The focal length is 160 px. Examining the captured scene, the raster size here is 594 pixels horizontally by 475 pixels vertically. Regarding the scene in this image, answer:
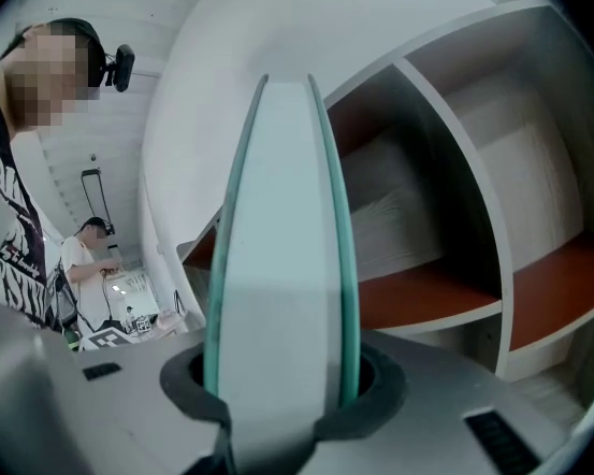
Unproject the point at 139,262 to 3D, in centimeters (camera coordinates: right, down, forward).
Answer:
(-426.1, 66.7, 322.5)

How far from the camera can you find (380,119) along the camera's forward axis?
0.166 m

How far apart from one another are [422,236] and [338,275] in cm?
21.3

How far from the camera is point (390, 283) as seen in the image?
8.52 inches

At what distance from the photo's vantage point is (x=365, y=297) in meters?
0.216

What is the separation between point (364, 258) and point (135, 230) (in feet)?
12.761

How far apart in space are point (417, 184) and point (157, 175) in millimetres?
1359

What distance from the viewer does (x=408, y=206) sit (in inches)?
8.22

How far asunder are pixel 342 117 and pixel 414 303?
0.674 ft

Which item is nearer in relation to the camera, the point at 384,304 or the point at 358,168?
the point at 384,304

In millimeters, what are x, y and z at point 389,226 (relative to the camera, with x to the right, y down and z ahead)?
(140, -17, 230)

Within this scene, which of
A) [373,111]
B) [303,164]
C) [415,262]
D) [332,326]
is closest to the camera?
[332,326]

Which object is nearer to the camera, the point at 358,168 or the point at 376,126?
the point at 376,126

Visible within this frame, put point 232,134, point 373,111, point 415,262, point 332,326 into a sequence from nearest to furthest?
point 332,326 < point 373,111 < point 415,262 < point 232,134

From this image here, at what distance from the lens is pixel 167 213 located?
83.7 centimetres

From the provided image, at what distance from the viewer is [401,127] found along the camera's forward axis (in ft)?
0.598

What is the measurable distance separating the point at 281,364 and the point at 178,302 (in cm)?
160.7

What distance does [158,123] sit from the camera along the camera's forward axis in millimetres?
737

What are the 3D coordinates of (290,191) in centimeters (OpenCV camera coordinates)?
(-0.3, -2.3, 8.0)

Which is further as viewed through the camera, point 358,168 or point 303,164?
point 358,168

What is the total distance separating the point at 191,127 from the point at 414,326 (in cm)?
80.2

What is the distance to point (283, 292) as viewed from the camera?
0.065 metres

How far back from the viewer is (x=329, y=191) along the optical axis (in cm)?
8.2
